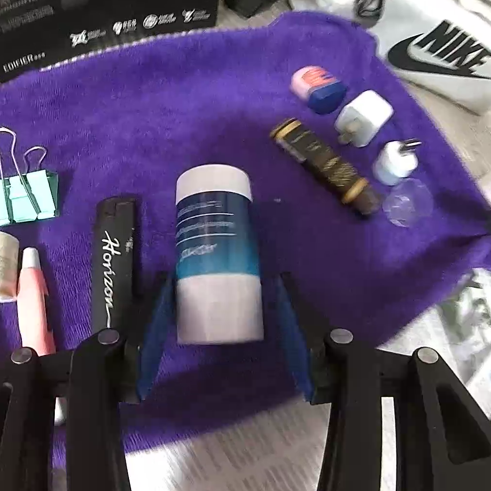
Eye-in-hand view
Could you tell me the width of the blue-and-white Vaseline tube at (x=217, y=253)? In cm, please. Roughly 3.1 cm.
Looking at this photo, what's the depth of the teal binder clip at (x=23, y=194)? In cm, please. Roughly 13.4 cm.
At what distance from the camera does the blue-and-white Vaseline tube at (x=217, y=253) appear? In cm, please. Roughly 10.6 cm.
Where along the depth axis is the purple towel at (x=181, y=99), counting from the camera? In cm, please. Roughly 19.1 cm.
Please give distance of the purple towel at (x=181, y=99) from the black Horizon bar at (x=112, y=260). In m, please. Roughly 0.117 m.
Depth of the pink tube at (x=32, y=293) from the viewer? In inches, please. Roughly 4.6 in.
